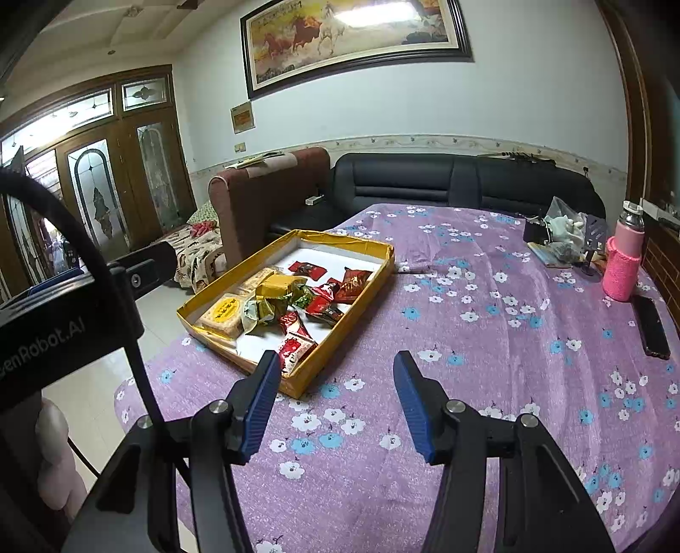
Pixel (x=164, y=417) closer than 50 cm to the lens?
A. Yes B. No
A. Yes
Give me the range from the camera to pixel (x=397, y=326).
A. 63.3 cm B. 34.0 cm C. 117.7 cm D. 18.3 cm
B. 34.0 cm
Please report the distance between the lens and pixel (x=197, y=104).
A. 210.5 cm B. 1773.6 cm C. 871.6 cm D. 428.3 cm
A. 210.5 cm
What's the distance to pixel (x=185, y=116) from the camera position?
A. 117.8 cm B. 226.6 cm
B. 226.6 cm
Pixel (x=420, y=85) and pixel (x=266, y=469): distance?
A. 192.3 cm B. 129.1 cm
A. 192.3 cm
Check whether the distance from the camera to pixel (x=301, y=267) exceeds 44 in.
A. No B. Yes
A. No
